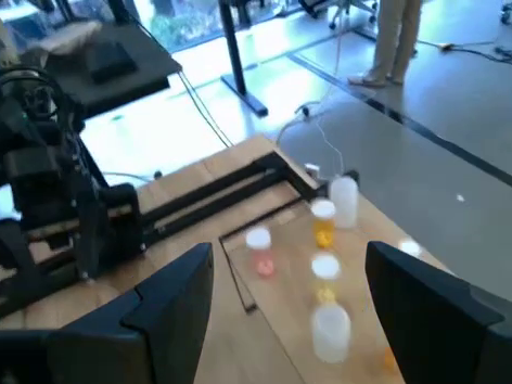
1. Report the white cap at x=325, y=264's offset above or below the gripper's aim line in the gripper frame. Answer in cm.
down by 12.2cm
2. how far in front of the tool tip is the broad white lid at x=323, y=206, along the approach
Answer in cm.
about 26.2cm
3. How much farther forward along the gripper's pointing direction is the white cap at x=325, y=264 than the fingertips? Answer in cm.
about 19.5cm
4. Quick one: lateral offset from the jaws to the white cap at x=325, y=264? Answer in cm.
right by 5.0cm
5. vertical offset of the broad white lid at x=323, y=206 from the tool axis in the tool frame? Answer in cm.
down by 9.1cm
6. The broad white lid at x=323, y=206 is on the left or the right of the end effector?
right
